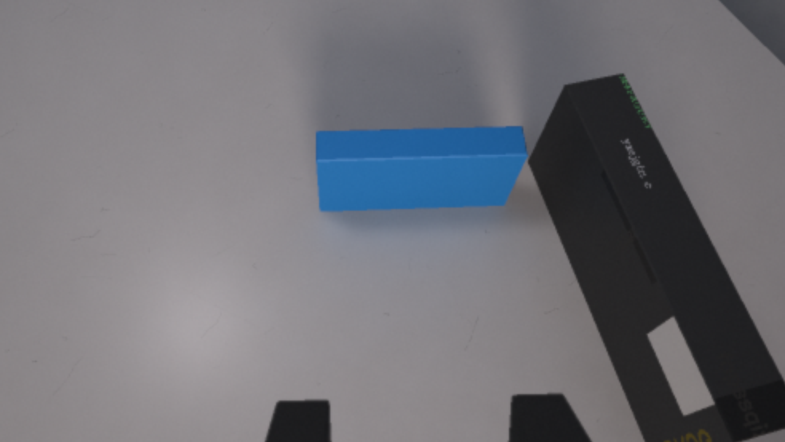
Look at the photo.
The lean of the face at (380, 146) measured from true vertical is 90°.
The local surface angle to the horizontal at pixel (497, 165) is 90°.
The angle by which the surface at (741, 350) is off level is 0°.
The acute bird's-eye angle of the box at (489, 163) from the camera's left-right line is 4°.
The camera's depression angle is 64°.
